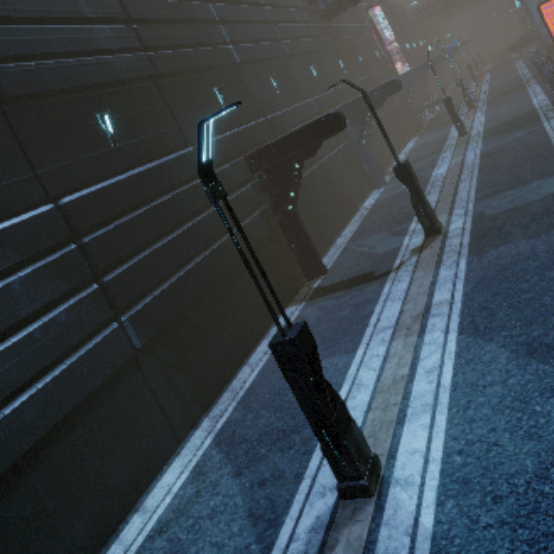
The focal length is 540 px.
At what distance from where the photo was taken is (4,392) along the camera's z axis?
29.1 ft

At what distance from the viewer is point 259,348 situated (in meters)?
15.6

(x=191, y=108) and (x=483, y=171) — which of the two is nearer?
(x=191, y=108)

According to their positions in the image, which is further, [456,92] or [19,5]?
[456,92]

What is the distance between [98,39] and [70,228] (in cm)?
585

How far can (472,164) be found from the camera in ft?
79.6

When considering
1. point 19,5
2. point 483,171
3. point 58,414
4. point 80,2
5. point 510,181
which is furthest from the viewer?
point 483,171

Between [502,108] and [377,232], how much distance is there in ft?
64.1

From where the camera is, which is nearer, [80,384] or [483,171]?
[80,384]

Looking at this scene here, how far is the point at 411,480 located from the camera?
26.7 feet

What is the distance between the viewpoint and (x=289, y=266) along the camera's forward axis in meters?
19.1

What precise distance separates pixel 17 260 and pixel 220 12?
15.1 m

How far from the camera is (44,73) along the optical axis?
37.5ft

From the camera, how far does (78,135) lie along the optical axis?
39.8ft

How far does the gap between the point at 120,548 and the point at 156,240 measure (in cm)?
662

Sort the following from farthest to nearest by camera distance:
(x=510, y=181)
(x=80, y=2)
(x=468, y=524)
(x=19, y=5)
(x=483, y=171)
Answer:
(x=483, y=171)
(x=510, y=181)
(x=80, y=2)
(x=19, y=5)
(x=468, y=524)

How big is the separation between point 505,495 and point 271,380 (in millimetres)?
6709

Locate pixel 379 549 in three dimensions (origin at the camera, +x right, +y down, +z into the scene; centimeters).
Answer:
(120, 324, 734)

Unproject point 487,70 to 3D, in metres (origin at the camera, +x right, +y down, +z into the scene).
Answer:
(28.38, -28.42, 73.03)

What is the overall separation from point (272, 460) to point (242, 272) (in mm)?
7199

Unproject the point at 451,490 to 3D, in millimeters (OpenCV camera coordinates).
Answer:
(2172, 2630, 7628)

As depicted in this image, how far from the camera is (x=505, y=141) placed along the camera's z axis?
25.5 meters

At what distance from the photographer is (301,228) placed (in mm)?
18873
